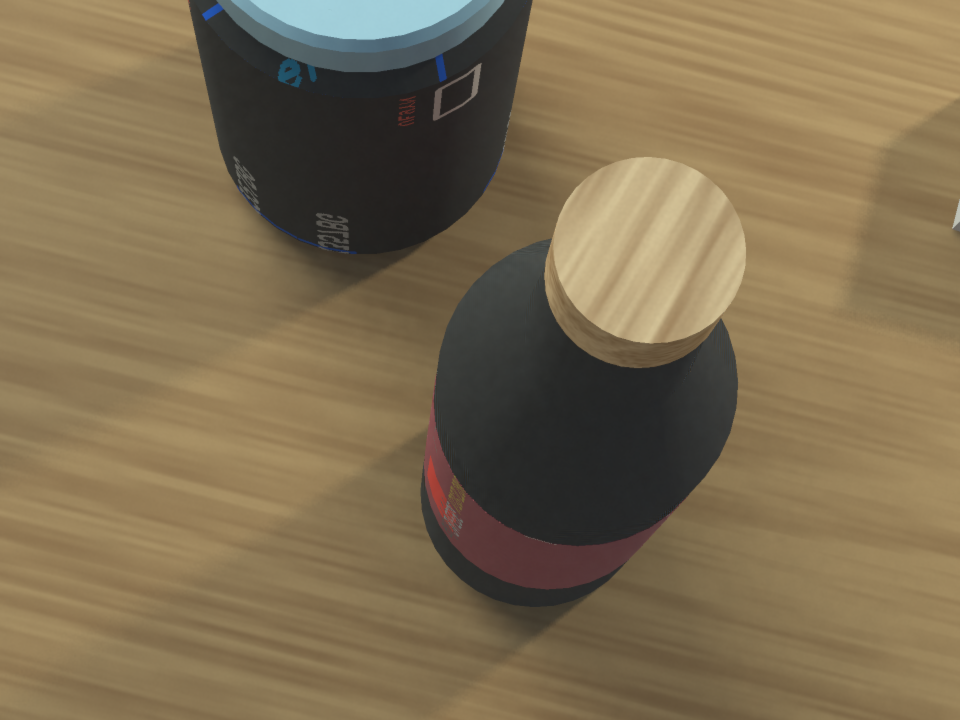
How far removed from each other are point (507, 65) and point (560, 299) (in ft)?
0.506

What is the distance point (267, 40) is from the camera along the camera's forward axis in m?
0.426

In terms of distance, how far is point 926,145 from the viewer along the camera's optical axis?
0.573 m

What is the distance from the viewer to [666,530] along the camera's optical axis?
545 millimetres

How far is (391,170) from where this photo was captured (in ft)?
1.591

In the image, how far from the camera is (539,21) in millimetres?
575

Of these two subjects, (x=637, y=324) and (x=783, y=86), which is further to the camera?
(x=783, y=86)

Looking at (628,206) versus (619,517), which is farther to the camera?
(619,517)

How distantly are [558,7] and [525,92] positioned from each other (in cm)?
2.7

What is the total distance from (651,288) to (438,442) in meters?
0.122

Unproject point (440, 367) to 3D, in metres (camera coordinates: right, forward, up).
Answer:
(-0.008, 0.409, -0.001)

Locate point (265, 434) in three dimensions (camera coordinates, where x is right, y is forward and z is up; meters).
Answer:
(-0.056, 0.545, -0.020)

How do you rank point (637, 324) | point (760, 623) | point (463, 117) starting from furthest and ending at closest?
point (760, 623) > point (463, 117) > point (637, 324)

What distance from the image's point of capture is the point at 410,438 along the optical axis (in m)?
0.547

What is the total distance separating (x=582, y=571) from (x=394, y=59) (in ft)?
0.412

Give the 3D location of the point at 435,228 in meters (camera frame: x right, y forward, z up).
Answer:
(-0.012, 0.547, 0.035)

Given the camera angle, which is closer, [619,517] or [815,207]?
[619,517]

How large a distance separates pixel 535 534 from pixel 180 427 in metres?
0.153

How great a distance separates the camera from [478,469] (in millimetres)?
403

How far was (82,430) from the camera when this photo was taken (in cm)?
54.3

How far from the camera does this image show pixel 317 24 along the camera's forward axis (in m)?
0.417

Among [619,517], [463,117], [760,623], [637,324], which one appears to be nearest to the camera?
[637,324]

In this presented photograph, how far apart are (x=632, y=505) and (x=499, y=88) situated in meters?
0.122
